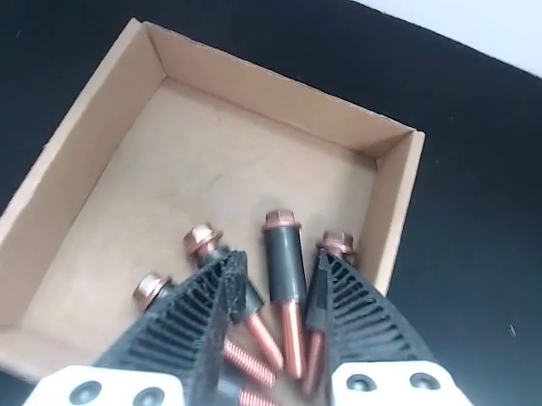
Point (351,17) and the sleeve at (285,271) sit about 18.5 centimeters from each other.
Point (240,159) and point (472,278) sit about 14.9 centimeters from each other.
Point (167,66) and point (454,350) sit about 22.7 centimeters from each other.
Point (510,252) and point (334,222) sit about 10.5 centimeters from each other.
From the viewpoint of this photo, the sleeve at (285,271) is 19.0 centimeters away.
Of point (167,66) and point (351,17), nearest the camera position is point (167,66).
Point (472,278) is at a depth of 21.7 centimeters.
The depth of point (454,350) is 20.5 centimeters.
